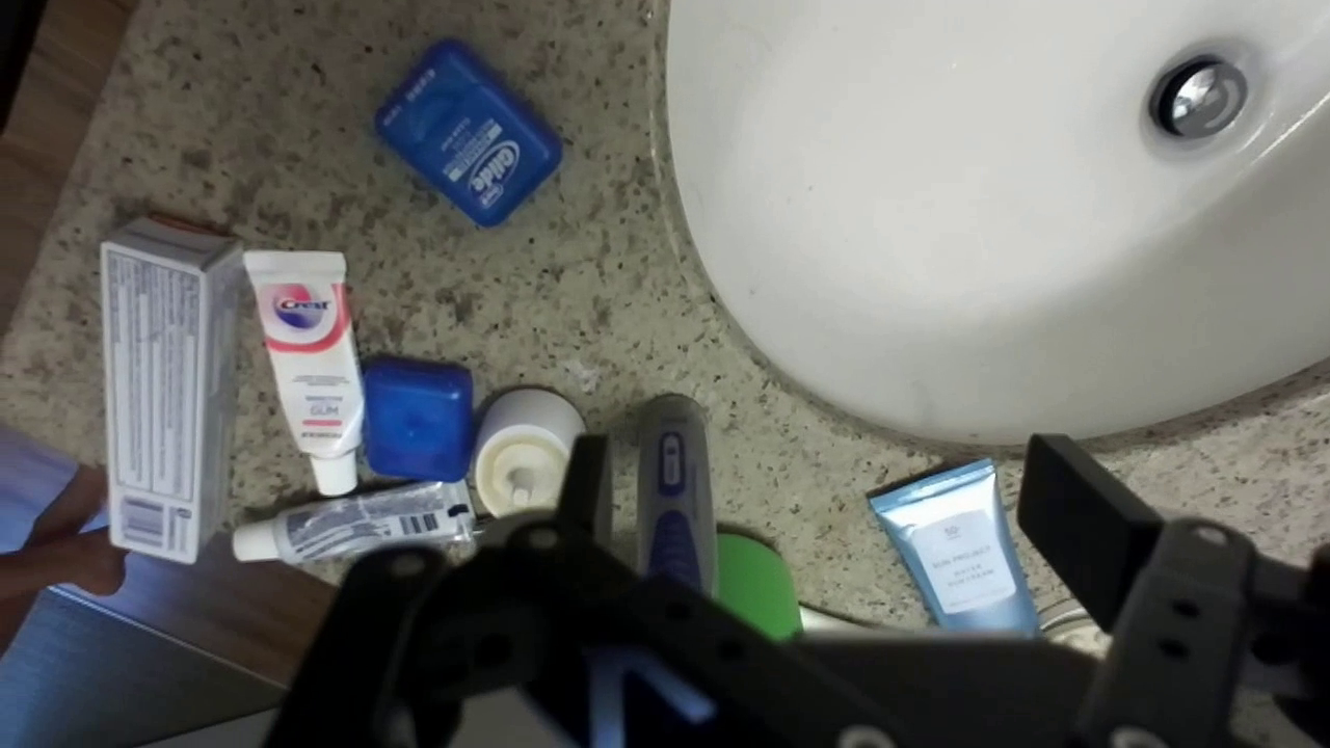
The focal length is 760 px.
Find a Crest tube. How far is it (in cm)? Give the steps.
Location: (309, 364)
Edge pixels: (293, 251), (349, 491)
Span in pixels = sqrt((349 - 293)**2 + (491 - 251)**2) = 246 px
Physical span ~ 10.1 cm
Depth = focal length * physical span / span in pixels = 760 * 10.1 / 246 = 31.2 cm
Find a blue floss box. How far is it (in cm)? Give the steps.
Location: (471, 133)
Edge pixels: (425, 181), (510, 89)
Span in pixels = sqrt((510 - 425)**2 + (181 - 89)**2) = 125 px
Physical span ~ 4.2 cm
Depth = focal length * physical span / span in pixels = 760 * 4.2 / 125 = 25.5 cm
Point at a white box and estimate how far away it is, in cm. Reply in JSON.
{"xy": [160, 404], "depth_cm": 28.3}
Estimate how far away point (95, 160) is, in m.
0.268
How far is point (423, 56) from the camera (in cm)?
25.1
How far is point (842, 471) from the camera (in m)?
0.341
